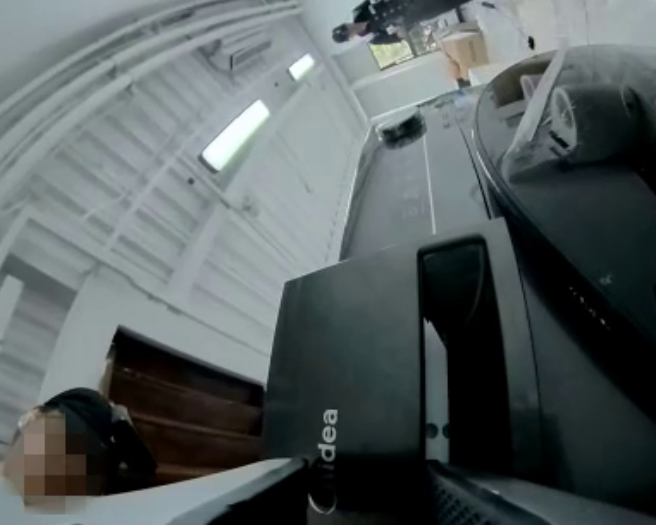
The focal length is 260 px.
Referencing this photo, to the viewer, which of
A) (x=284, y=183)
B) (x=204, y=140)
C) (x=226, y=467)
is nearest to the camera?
(x=226, y=467)

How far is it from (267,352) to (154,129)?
2.070m

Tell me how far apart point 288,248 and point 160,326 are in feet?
5.894

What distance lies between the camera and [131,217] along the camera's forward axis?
5.529 ft

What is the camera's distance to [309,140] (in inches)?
160.45

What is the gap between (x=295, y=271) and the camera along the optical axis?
305.2 centimetres

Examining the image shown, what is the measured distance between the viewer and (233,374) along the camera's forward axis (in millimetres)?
1771

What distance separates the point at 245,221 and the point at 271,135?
3.591 ft

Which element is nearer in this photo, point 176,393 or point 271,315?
point 176,393

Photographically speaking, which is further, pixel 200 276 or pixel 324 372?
pixel 200 276

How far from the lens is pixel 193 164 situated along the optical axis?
2.225 m

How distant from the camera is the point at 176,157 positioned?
1966 millimetres

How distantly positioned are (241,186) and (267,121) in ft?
4.082

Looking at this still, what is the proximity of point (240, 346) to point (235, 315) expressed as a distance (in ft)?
1.285

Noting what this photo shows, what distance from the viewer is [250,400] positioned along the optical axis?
6.374 feet

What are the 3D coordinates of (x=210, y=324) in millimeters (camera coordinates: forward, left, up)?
(1716, 816, -395)

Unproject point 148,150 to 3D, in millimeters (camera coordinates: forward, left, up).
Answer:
(1906, 1398, 933)

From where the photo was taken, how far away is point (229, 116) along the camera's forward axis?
2.749 metres

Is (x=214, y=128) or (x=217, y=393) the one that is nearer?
(x=217, y=393)

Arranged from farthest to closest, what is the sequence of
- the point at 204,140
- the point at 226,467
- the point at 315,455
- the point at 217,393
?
the point at 204,140, the point at 217,393, the point at 226,467, the point at 315,455

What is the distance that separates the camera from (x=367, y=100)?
218.04 inches

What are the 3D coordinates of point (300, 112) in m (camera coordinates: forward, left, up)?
(4.039, 0.460, 2.350)

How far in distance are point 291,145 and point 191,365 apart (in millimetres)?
3074
